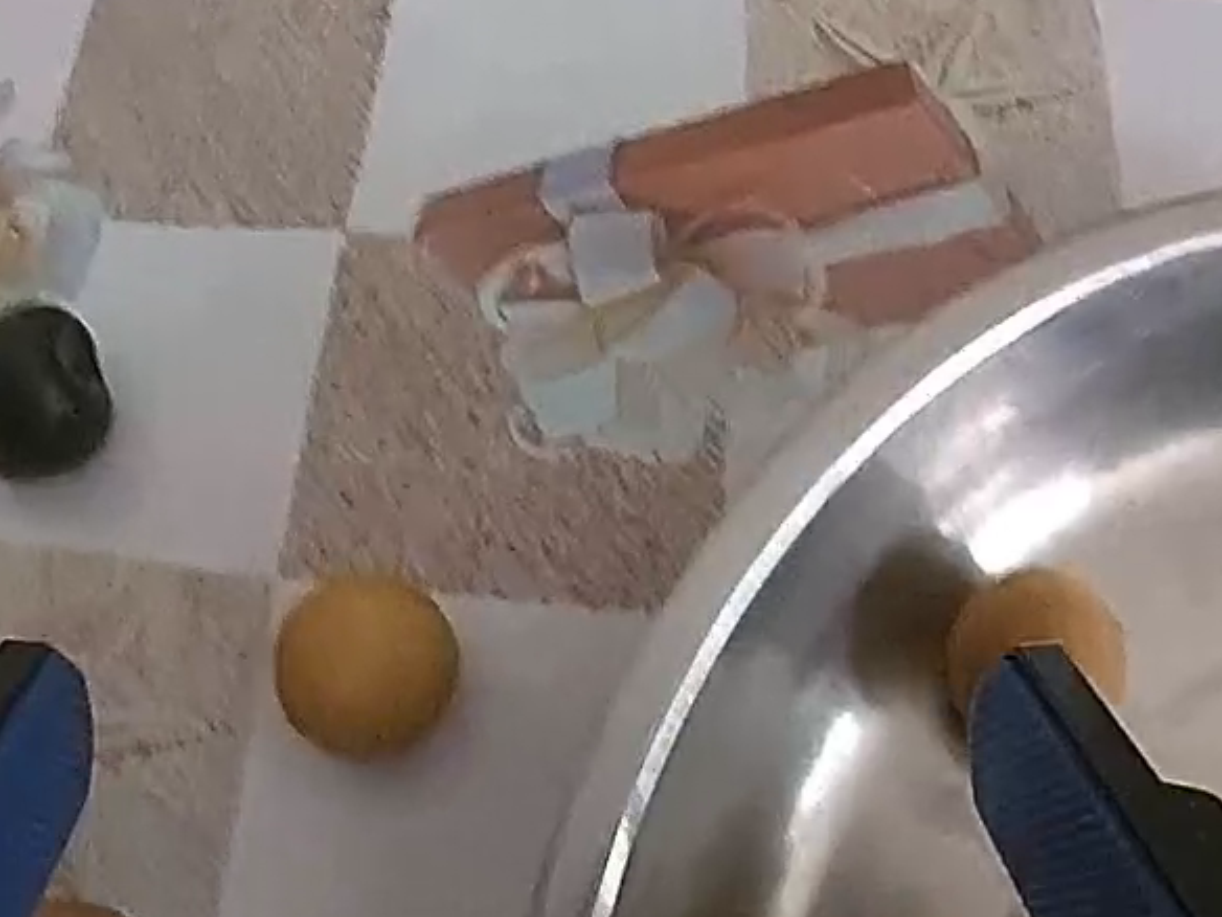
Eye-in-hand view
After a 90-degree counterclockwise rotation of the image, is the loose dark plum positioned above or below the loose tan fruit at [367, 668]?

below

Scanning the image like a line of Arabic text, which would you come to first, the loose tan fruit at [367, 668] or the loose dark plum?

the loose tan fruit

